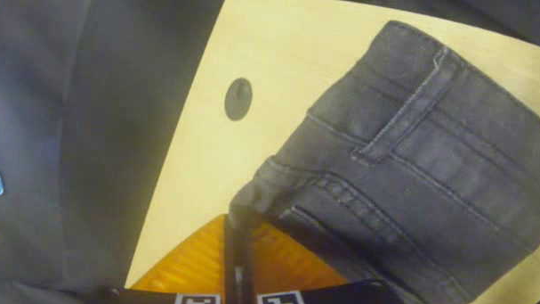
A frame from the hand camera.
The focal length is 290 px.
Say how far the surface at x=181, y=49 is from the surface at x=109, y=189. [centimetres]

roughly 39.7cm

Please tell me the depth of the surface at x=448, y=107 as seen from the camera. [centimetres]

The depth is 14.8cm.

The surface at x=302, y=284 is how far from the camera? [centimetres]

I'd estimate 8.9cm.

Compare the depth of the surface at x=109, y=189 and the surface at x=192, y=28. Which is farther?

The surface at x=109, y=189 is the farther one.

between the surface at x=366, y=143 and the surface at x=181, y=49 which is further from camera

Looks like the surface at x=181, y=49.

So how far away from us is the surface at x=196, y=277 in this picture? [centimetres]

9.1cm or so.

